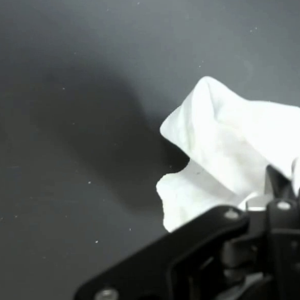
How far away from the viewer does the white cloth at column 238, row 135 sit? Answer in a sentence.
Along the camera's viewing axis, the white cloth at column 238, row 135 is 17.5 centimetres out.
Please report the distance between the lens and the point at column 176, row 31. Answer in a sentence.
The range from the camera to the point at column 176, row 31 is 31.9 centimetres.
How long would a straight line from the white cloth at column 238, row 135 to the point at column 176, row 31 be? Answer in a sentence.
The vector from the white cloth at column 238, row 135 to the point at column 176, row 31 has a length of 17.3 centimetres.
